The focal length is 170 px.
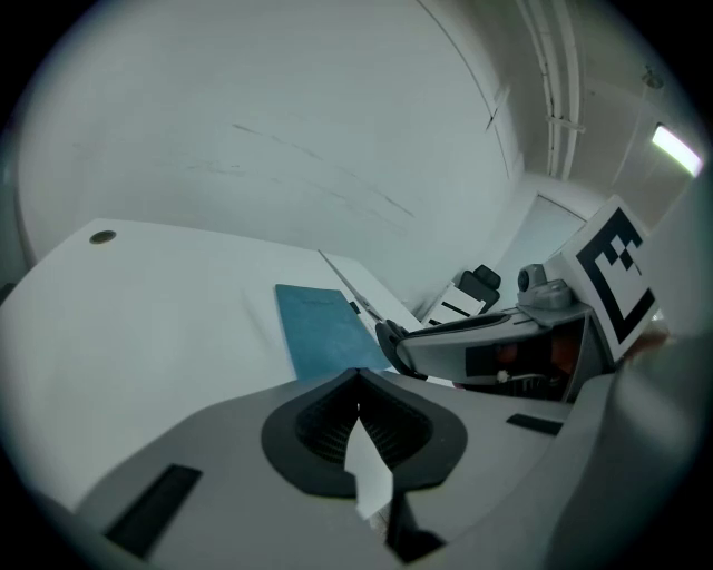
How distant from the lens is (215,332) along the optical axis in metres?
0.17

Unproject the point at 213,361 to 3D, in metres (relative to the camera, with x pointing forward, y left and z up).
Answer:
(0.145, 0.159, -0.084)

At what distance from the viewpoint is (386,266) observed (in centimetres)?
111.4

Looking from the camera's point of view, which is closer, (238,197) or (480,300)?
(238,197)

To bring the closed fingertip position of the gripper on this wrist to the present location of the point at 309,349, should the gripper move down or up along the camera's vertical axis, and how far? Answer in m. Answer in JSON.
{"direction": "down", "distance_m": 0.033}

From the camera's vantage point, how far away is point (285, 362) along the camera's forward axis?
0.19 metres

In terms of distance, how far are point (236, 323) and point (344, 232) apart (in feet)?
2.27

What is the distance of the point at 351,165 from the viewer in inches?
24.52

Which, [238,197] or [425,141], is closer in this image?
[238,197]

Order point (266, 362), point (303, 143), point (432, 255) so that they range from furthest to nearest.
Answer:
point (432, 255)
point (303, 143)
point (266, 362)

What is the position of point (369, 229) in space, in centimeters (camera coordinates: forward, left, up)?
(87.3, -7.2, 30.3)

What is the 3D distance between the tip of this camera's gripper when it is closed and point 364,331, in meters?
0.20

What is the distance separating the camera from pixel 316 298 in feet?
1.06

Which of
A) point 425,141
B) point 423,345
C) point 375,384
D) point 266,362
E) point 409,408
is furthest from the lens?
point 425,141

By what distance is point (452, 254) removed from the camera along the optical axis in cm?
148.2

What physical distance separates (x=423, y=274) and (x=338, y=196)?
1.05m

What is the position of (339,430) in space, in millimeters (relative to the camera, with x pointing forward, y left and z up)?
(78, 9, -82)

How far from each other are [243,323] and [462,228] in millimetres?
1691

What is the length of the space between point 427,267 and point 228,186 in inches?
56.12

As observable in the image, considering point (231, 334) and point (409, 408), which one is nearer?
point (409, 408)

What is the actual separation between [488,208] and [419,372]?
6.628 feet

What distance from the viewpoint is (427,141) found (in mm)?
692

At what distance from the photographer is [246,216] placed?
21.28 inches

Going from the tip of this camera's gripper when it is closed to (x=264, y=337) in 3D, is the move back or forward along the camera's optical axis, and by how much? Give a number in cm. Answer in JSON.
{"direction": "forward", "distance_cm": 9.8}

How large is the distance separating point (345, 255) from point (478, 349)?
84.7 centimetres

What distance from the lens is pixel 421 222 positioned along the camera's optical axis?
103.1 cm

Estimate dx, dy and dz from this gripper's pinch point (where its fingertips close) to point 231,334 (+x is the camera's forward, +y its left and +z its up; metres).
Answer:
(0.075, 0.170, -0.010)
